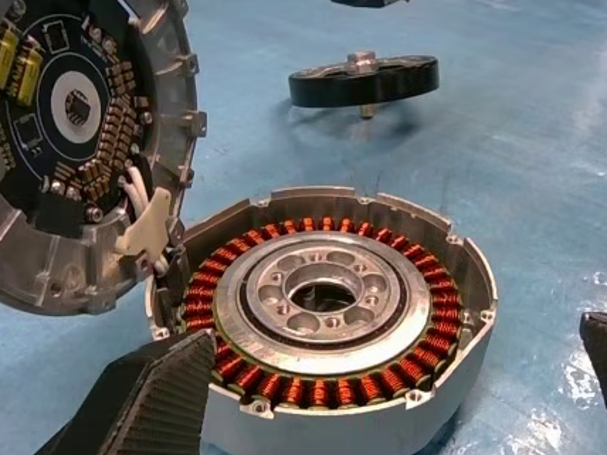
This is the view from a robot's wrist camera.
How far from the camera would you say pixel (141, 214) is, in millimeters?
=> I'd estimate 146 mm.
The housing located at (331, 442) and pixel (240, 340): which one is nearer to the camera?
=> The housing located at (331, 442), I think.
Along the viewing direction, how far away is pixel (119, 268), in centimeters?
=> 14.1 cm, roughly.
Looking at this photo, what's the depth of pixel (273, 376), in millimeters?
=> Roughly 132 mm from the viewpoint.
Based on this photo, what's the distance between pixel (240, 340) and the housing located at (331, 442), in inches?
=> Approximately 1.4 in.
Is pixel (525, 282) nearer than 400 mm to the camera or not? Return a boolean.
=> True
